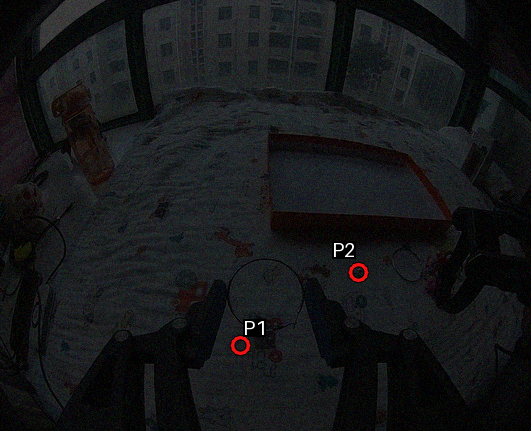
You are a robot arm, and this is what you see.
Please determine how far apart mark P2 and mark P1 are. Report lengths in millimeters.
~139 mm.
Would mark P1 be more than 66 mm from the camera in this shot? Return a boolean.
True
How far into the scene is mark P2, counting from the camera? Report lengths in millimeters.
~193 mm.
